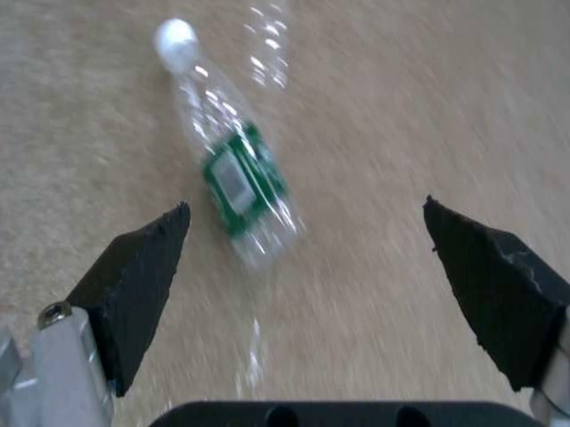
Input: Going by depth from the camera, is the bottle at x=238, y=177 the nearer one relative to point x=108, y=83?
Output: yep
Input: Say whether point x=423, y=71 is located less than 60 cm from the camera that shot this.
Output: yep
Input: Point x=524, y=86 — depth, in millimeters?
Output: Maybe 472 mm.
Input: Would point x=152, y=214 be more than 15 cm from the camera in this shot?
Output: yep
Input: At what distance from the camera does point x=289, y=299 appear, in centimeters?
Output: Roughly 30.3 cm from the viewpoint.
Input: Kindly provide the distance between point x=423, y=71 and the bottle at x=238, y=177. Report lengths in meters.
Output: Around 0.316 m.
